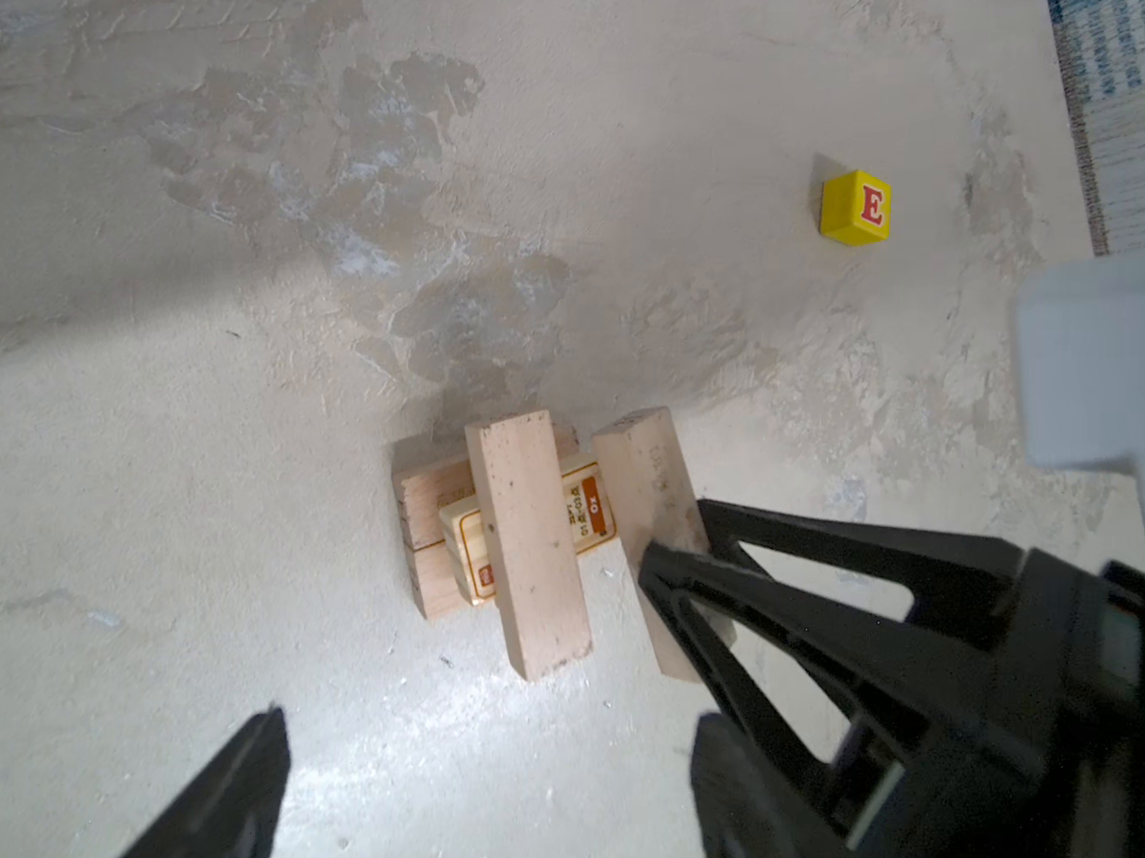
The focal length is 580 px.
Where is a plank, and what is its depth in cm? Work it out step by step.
Location: (514, 448)
Opposite edges: (505, 419), (554, 669)
Span in pixels = √((554 - 505)² + (669 - 419)²) = 255 px
Physical span ≈ 7.4 cm
Depth = focal length × physical span / span in pixels = 580 × 7.4 / 255 = 16.8 cm
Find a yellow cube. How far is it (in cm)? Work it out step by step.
Location: (857, 195)
Opposite edges: (823, 207), (889, 209)
Span in pixels = √((889 - 823)² + (209 - 207)²) = 66 px
Physical span ≈ 3.4 cm
Depth = focal length × physical span / span in pixels = 580 × 3.4 / 66 = 29.9 cm
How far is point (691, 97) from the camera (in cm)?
28.4
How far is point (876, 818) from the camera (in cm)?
11.4
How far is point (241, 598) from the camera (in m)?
0.198
